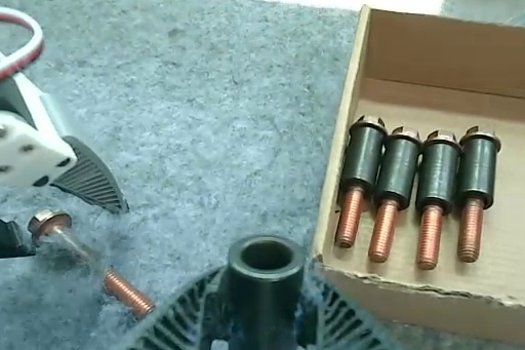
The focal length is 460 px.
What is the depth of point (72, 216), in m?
0.237
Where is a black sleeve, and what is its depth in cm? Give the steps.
Pixel: (261, 301)
Opposite edges: (231, 307), (297, 314)
Size in pixels = √((297 - 231)² + (314 - 307)²) = 66 px
True size ≈ 1.7 cm
Distance = focal length × true size / size in pixels = 460 × 1.7 / 66 = 11.8 cm
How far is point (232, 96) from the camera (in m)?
0.282
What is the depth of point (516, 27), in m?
0.241
